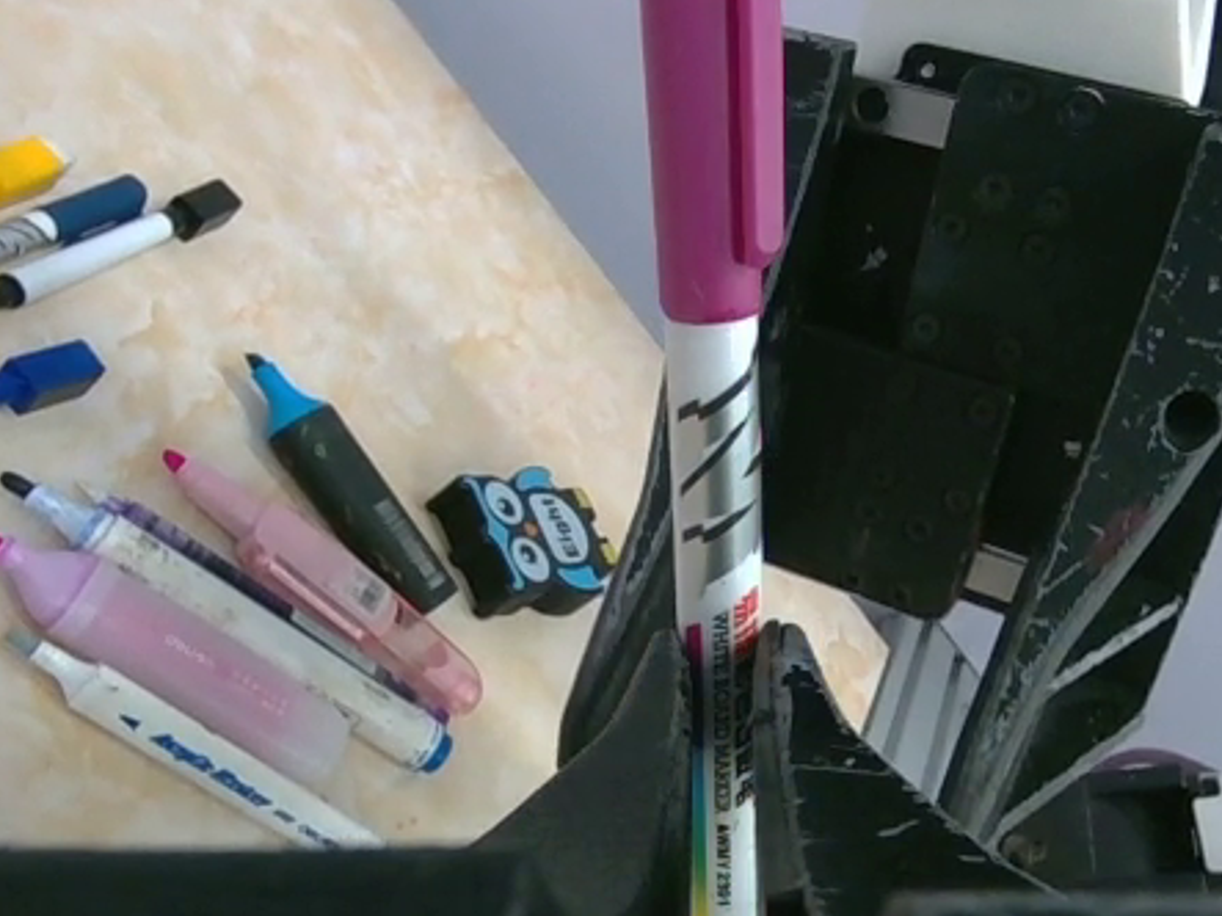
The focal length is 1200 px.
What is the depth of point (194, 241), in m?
0.400
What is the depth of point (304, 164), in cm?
47.3
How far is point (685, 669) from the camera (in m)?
0.127
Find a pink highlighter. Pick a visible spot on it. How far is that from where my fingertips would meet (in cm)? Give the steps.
Where the fingertips would meet: at (733, 655), depth ~ 14.9 cm
Pink highlighter: at (288, 553), depth ~ 34.4 cm
Ahead = object depth - fingertip depth = 34.4 - 14.9 = 19.5 cm
Right of the fingertips ~ -12.9 cm
Down from the fingertips ~ -0.4 cm
Total distance = sqrt(ahead**2 + right**2 + down**2) = sqrt(19.5**2 + (-12.9)**2 + (-0.4)**2) = 23.4 cm
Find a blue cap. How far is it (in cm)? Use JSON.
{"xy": [45, 376], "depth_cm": 31.1}
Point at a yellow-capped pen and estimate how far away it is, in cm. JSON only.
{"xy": [12, 169], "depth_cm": 33.9}
